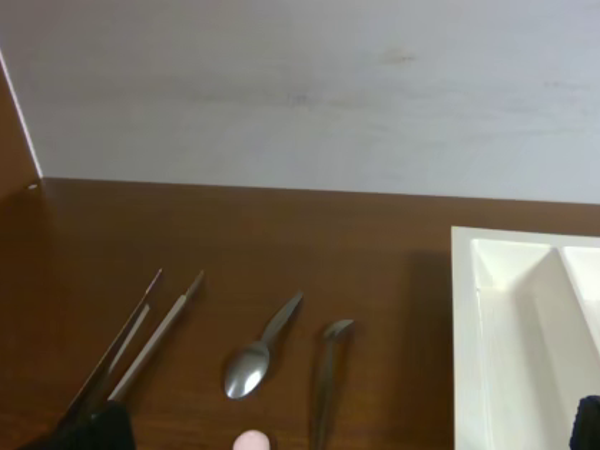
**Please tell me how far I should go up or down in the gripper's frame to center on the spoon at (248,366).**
5.7 inches down

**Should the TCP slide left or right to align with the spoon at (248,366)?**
left

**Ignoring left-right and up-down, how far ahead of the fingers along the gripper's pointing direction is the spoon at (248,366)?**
7.8 inches

